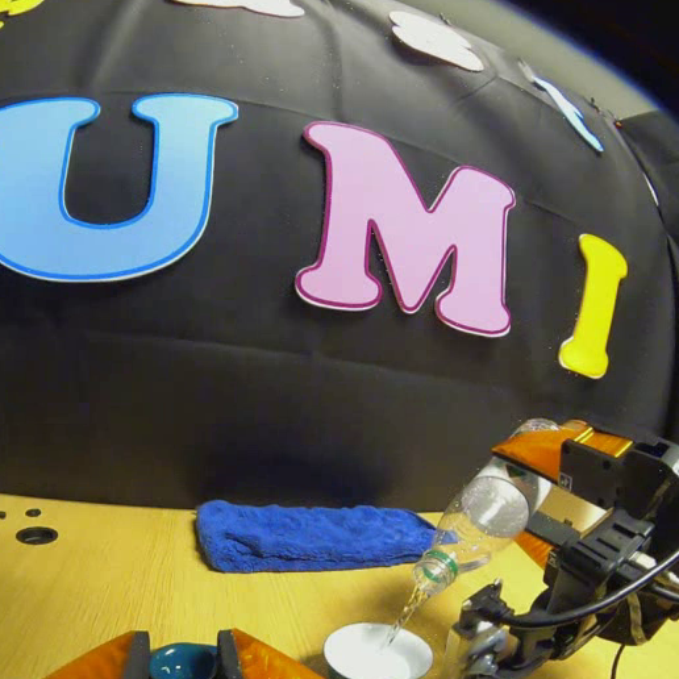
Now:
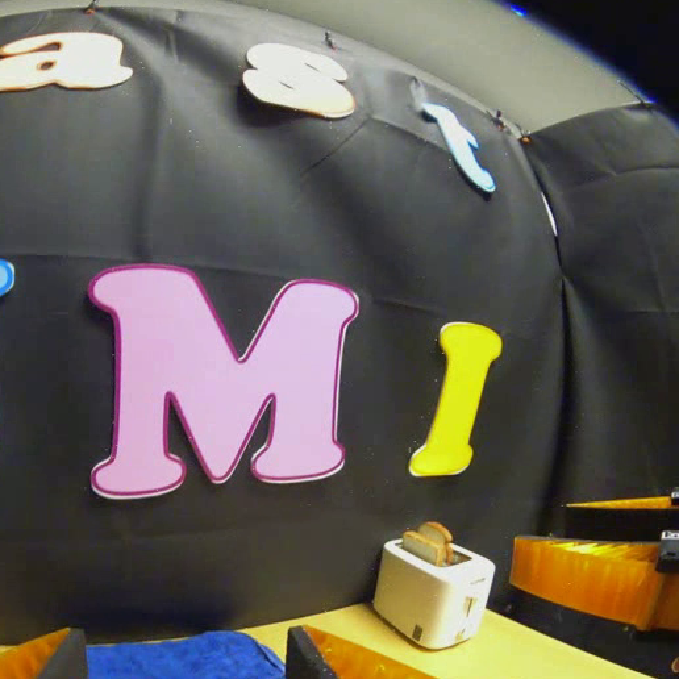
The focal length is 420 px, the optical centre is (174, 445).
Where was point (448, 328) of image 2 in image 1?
[584, 237]
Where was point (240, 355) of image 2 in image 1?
[428, 207]
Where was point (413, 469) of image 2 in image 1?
[562, 359]
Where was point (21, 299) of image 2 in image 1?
[238, 133]
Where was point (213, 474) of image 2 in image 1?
[404, 303]
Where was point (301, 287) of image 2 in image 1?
[471, 172]
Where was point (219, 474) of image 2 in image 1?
[409, 304]
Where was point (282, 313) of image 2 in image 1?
[458, 186]
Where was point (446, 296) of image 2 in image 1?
[579, 215]
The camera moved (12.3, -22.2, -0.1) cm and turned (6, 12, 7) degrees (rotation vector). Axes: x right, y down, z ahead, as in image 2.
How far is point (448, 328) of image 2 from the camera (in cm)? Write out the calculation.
In image 1: (584, 237)
Lens distortion: too large to triangulate
Estimated depth ≈ 55.2 cm
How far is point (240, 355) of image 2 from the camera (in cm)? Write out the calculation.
In image 1: (428, 207)
Lens distortion: too large to triangulate
Estimated depth ≈ 51.2 cm
